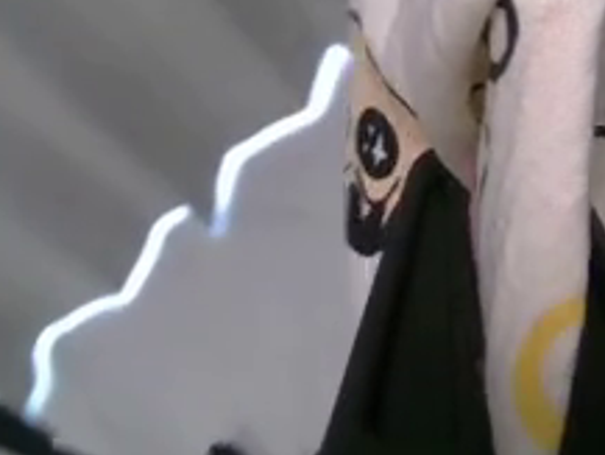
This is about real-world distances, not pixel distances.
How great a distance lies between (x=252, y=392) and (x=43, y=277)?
1.298 feet

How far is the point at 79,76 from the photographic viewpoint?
1.29 metres

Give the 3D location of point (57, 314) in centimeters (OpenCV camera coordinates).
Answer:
(-37.8, 13.4, 148.0)

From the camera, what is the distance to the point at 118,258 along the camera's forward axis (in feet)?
4.84

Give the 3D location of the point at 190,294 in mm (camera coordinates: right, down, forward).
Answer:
(-162, 99, 1398)

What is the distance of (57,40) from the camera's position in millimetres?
1247

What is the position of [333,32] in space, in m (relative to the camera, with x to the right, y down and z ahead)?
(0.054, -0.319, 1.465)

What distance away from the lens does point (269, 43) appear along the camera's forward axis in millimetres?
1416

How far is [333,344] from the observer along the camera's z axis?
4.088 ft

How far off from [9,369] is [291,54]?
0.66 m

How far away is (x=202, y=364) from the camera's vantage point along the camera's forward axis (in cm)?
132.5

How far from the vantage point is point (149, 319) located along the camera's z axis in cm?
140.8

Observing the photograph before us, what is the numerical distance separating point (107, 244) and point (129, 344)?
0.17 metres

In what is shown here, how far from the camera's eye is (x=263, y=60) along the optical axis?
4.670ft

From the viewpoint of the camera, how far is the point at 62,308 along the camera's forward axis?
4.846 ft
